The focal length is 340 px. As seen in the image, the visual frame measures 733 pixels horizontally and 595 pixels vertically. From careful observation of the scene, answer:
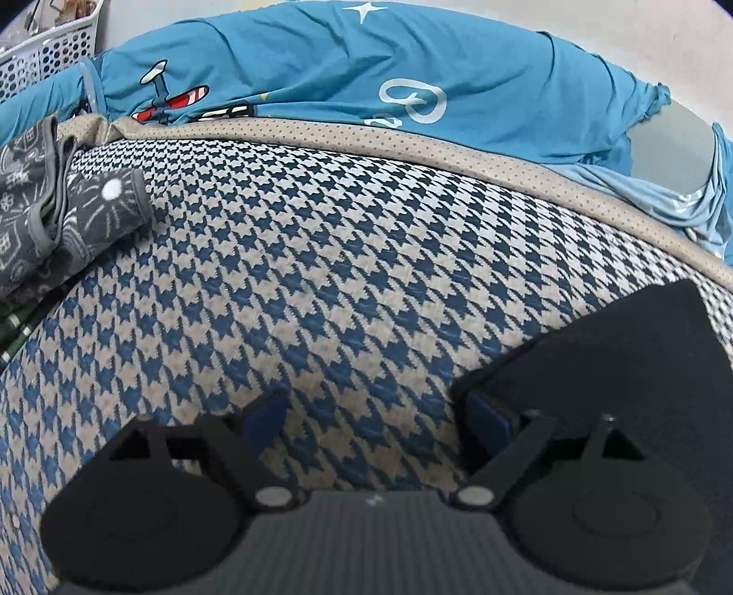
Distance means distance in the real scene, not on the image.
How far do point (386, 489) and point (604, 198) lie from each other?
0.342m

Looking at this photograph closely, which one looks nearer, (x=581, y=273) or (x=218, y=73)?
(x=581, y=273)

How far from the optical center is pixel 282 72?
0.320m

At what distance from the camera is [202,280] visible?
0.208 meters

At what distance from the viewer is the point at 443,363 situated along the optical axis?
0.593ft

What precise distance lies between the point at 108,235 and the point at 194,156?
182 millimetres

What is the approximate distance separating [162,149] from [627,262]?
53.6cm

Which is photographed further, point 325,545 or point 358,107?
point 358,107

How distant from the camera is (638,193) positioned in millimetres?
271

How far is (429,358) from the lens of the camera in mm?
183

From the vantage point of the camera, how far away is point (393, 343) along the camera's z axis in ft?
0.616

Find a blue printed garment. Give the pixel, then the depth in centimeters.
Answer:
[367,78], 31.4 centimeters

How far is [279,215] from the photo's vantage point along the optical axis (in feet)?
0.829

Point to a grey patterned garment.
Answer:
[60, 206]

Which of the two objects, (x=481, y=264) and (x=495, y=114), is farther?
(x=495, y=114)

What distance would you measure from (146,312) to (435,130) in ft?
1.046

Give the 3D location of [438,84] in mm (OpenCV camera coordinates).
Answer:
(67, -244, 296)

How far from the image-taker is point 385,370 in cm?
17.8

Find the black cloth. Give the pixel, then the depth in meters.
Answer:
(619,366), 0.137 meters

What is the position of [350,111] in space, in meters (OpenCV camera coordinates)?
(-0.027, -0.227, 0.331)
